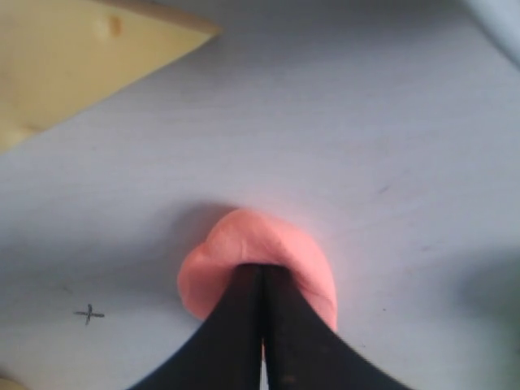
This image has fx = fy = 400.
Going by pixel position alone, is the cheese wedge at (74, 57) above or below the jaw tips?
The cheese wedge at (74, 57) appears above the jaw tips in the image.
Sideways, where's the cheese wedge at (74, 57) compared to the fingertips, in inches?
1.4in to the left, approximately.
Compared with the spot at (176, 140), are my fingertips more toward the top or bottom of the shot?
The fingertips are nearer the bottom of the shot than the spot at (176, 140).
